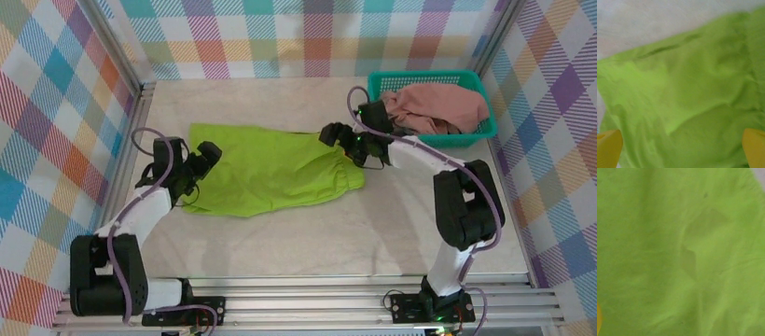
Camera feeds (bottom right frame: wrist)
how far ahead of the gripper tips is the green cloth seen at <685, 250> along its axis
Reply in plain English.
Moving straight along its axis, the tool tip reaches the level of the green cloth seen at <685, 250> after 9.9 cm.
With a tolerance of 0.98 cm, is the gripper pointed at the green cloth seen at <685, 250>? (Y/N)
N.
